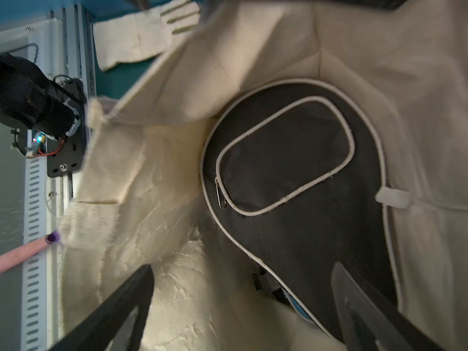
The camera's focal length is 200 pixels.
Would moving the gripper 20 cm in its pointing direction leave it still before the black case seen at (289,158)? (Y/N)
N.
distance left right from fingers to the black case seen at (289,158), in cm?
right 6.3
